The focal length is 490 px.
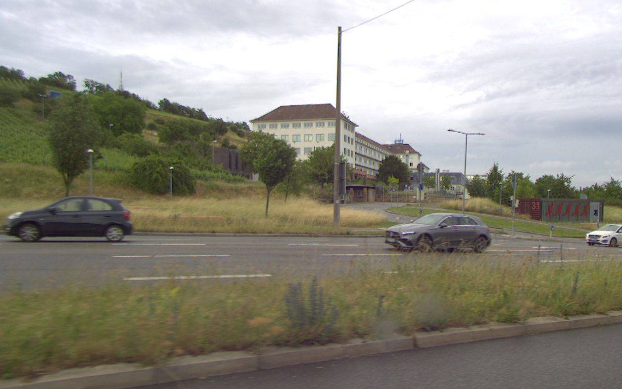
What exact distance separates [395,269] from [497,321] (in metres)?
3.05

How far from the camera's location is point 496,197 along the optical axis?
244 ft

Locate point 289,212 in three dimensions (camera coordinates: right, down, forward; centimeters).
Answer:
(-158, 130, 3682)

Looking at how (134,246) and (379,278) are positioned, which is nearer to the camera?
(379,278)

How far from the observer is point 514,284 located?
24.7 ft

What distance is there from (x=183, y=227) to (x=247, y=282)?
1637cm

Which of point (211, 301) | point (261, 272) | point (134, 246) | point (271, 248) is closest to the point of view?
point (211, 301)

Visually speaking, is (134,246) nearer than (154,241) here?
Yes

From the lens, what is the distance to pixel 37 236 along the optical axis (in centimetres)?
1740

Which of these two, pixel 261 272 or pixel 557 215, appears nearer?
pixel 261 272

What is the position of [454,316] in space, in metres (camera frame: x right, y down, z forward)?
(1.96, 1.60, 6.43)

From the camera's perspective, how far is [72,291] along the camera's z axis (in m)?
6.67

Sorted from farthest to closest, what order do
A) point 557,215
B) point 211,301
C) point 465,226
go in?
point 557,215, point 465,226, point 211,301

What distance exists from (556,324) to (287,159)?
29406mm

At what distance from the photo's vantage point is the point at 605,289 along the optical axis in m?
8.12

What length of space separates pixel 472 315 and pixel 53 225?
47.0 ft

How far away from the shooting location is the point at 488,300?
707cm

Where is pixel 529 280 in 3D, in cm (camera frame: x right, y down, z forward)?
(406, 154, 872)

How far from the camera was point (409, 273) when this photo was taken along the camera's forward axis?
853cm

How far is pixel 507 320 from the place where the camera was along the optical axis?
6.69 meters

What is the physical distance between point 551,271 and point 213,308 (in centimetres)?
786

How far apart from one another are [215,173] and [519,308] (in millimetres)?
76289

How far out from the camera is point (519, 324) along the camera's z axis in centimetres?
661
